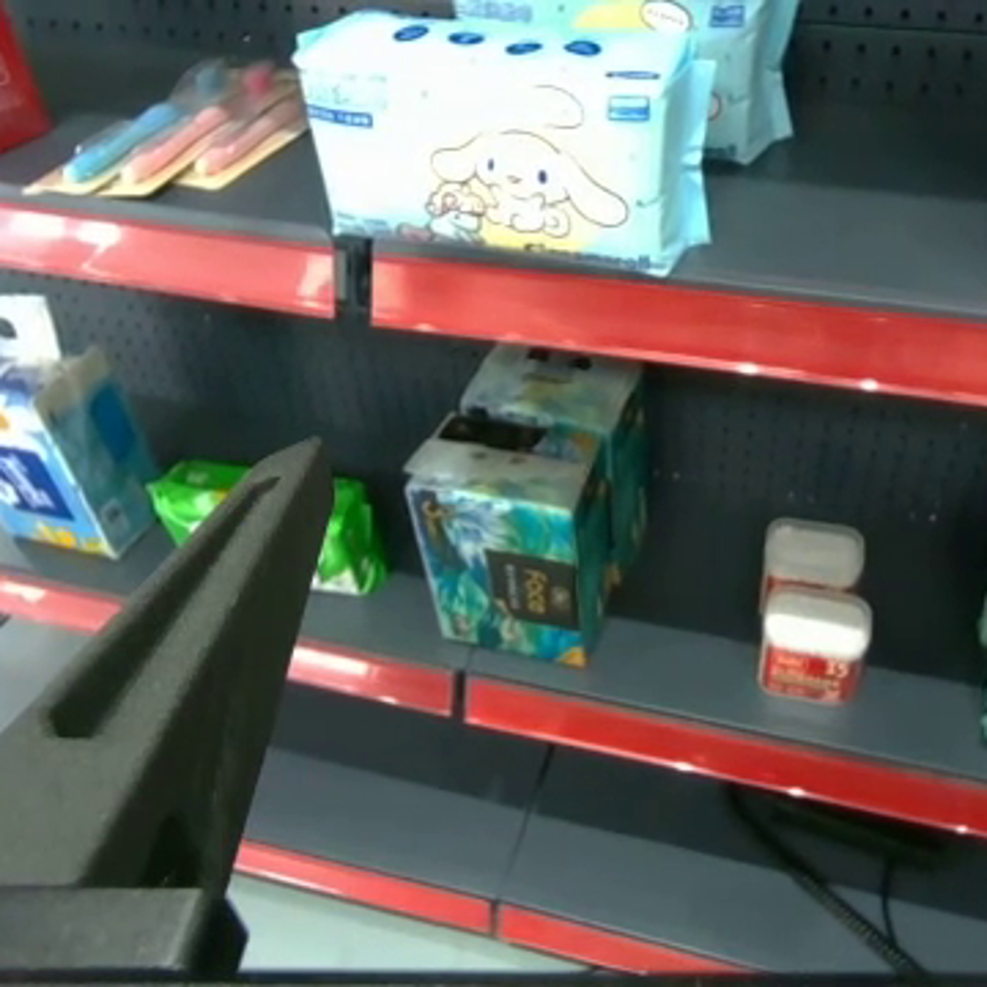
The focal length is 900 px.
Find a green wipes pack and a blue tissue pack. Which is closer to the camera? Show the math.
Green wipes pack: at (190, 492), depth ≈ 77.7 cm
Blue tissue pack: at (508, 132), depth ≈ 43.9 cm
Compare the depths: 43.9 < 77.7
Closer to the camera: blue tissue pack
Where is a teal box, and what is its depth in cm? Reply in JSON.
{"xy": [31, 420], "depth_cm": 74.4}
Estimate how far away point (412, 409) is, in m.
0.928
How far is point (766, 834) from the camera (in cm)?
102.2
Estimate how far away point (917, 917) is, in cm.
96.8
